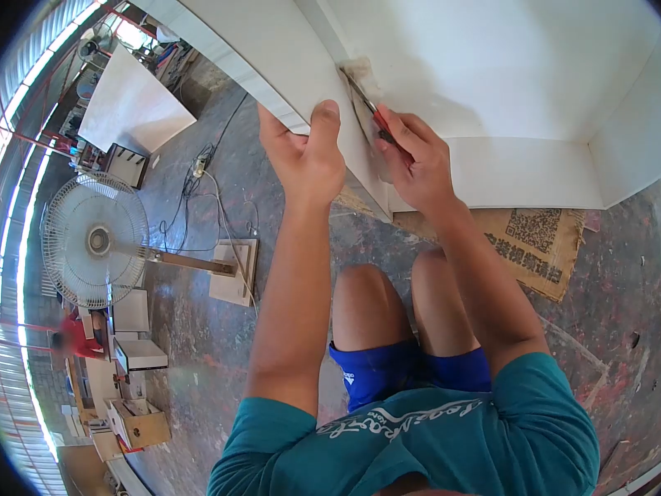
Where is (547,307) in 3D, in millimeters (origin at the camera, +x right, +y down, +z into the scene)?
(685, 189, 572)

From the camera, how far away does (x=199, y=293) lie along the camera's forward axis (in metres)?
1.377

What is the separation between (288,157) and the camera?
7.86 inches

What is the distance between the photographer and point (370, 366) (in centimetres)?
49.5

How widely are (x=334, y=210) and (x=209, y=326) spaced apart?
3.141 ft

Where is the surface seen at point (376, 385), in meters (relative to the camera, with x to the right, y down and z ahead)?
(0.096, 0.296, 0.487)

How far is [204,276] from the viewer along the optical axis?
54.13 inches

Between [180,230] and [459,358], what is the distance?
5.943 feet

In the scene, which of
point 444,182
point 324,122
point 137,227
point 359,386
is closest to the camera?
point 324,122

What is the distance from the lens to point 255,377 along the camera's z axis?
0.307m

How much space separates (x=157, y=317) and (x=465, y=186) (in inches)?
87.27

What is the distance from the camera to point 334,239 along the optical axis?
99.6 cm

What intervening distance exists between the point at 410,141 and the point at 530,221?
290mm

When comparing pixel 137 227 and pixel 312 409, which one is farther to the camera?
pixel 137 227

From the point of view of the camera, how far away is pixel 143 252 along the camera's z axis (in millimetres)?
724

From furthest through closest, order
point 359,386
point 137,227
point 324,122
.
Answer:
point 137,227 > point 359,386 > point 324,122

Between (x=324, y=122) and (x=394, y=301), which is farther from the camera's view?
(x=394, y=301)

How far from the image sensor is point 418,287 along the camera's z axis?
1.536ft

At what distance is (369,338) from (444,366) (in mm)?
179

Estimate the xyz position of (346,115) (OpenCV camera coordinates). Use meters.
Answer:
(0.017, -0.160, 0.276)

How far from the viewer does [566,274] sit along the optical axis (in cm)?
30.3

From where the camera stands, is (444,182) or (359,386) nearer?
(444,182)

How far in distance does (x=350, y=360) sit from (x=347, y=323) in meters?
0.090
